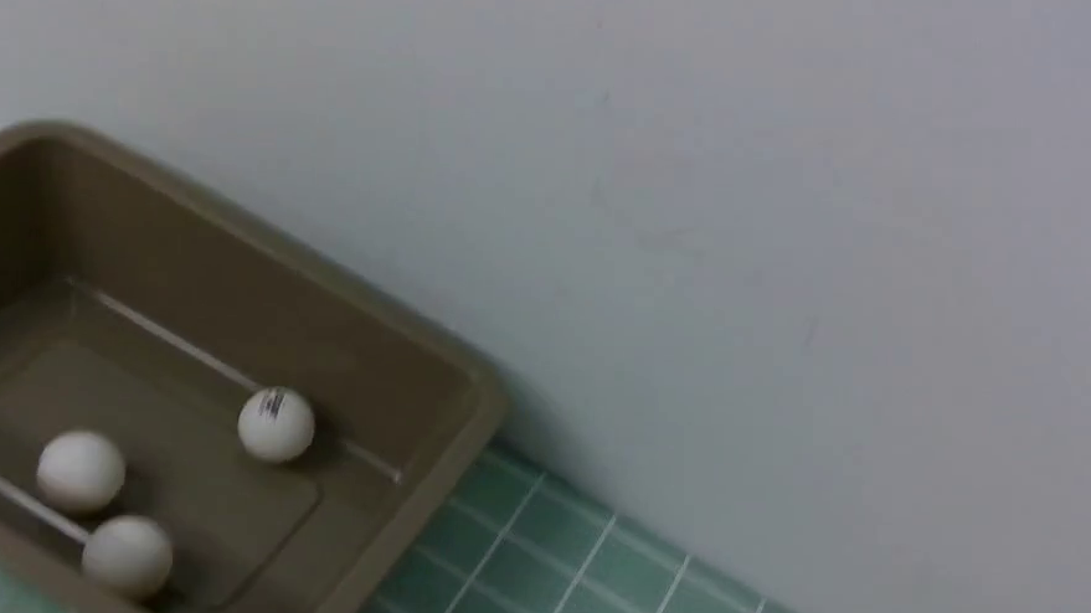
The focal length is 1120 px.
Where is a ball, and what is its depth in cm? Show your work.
Position in the image: (273, 418)
Opposite edges: (238, 425), (314, 425)
Size in pixels = 314 - 238 = 76 px
Real size: about 3.6 cm
Depth = focal length * real size / size in pixels = 1120 * 3.6 / 76 = 53.1 cm
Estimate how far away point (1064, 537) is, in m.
0.472
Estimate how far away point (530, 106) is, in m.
0.456
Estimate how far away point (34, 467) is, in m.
0.531
